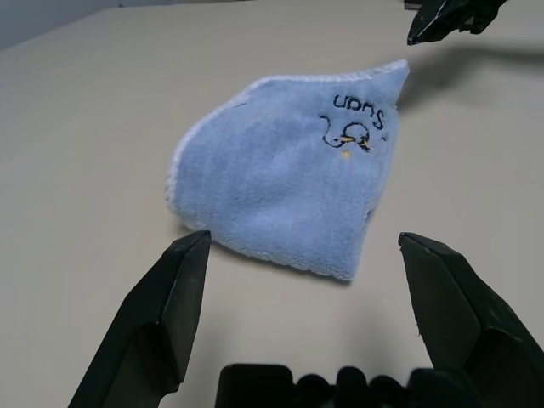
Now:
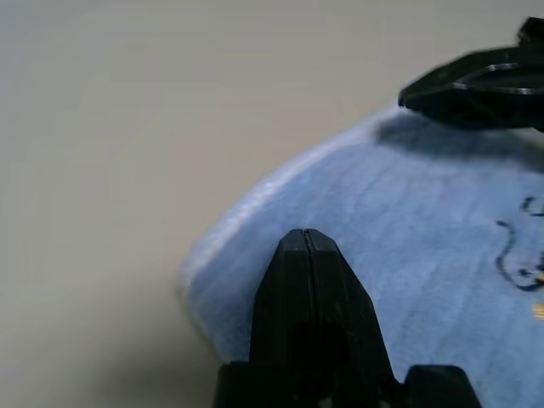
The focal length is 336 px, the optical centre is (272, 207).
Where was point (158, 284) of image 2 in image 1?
[156, 224]
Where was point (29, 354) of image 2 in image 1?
[95, 275]
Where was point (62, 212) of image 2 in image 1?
[86, 214]
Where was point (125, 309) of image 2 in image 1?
[141, 241]
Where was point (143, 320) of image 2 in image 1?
[153, 241]
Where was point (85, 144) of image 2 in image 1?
[85, 179]
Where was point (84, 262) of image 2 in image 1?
[109, 230]
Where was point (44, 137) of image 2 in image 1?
[57, 185]
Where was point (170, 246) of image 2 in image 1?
[157, 207]
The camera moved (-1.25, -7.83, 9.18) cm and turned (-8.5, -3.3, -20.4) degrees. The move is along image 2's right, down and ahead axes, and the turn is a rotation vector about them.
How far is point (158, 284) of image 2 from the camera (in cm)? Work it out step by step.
Match in image 1: (156, 224)
Lens distortion: small
With the camera's turn undone = (156, 224) rotated by (8.5, 3.3, 20.4) degrees = (186, 137)
Parallax in y = 137 − 284 = -147 px
Pixels from centre = 137 − 207 = -70 px
Depth = (focal length × move down − pixels from centre × move ahead) ÷ parallax = (336 × (-7.83) − (-70) × 9.18) ÷ (-147) = (-2630.88 − (-642.6)) ÷ (-147) = -1988.28 ÷ (-147) = 13.5 cm
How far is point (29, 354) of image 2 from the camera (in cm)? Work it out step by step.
Match in image 1: (95, 275)
Lens distortion: small
With the camera's turn undone = (95, 275) rotated by (8.5, 3.3, 20.4) degrees = (116, 164)
Parallax in y = 164 − 354 = -190 px
Pixels from centre = 164 − 207 = -43 px
Depth = (focal length × move down − pixels from centre × move ahead) ÷ parallax = (336 × (-7.83) − (-43) × 9.18) ÷ (-190) = (-2630.88 − (-394.74)) ÷ (-190) = -2236.14 ÷ (-190) = 11.8 cm
